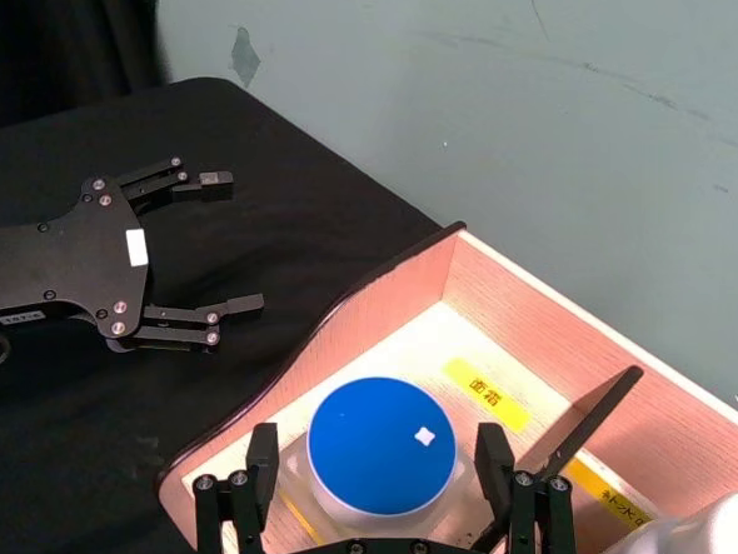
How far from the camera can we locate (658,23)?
283 millimetres

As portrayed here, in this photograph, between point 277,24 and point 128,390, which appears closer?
point 128,390

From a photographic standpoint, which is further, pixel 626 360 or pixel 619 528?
pixel 626 360

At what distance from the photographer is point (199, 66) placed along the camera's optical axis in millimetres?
741

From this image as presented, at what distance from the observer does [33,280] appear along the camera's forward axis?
0.220 metres

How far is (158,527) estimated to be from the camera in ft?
0.898

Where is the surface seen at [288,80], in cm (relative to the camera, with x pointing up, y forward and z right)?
(23.3, 58.3, -9.6)

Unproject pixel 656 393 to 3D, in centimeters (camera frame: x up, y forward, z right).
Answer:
(-5.0, 21.4, 12.4)

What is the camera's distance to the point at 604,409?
0.648ft

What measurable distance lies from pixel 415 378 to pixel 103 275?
16.3 cm

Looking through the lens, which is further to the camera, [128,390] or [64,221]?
[128,390]

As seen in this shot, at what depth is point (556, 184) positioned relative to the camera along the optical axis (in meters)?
0.379

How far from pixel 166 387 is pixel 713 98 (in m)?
0.382

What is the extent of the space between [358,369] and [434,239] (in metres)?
0.079

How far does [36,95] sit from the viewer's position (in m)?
0.755

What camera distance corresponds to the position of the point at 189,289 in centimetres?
40.5

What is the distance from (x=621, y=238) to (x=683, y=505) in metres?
0.189

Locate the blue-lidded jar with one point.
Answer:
(378, 447)
